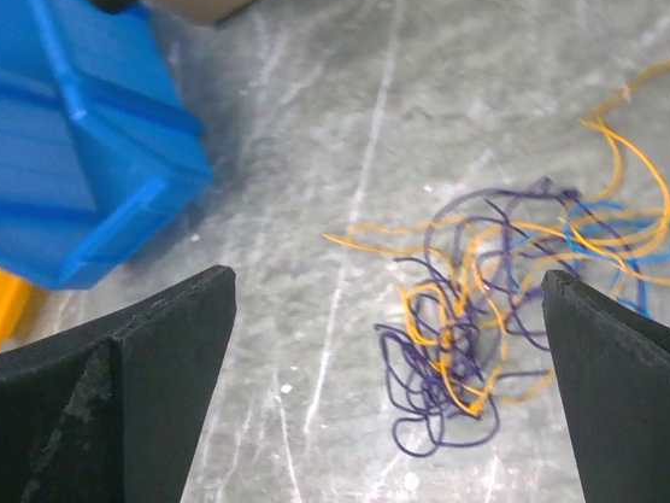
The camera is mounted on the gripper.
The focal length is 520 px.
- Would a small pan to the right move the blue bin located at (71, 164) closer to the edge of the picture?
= yes
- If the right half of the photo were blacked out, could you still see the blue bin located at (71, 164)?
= yes
